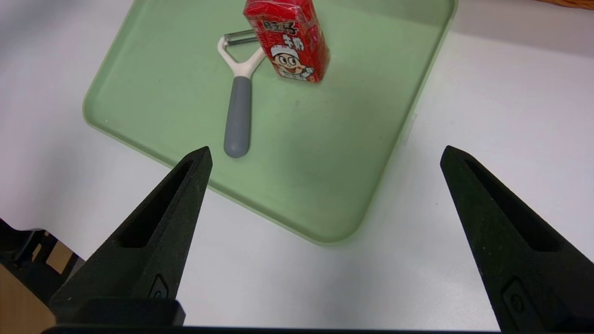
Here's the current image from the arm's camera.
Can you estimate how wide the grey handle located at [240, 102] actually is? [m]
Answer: Roughly 0.023 m
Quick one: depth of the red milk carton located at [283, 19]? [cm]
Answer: Roughly 22.4 cm
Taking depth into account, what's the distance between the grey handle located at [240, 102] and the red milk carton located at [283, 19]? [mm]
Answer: Roughly 103 mm
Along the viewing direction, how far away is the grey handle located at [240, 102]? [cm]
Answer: Roughly 30.3 cm
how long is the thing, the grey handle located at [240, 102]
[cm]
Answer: Roughly 8.6 cm
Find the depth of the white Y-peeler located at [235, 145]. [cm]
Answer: Roughly 29.2 cm
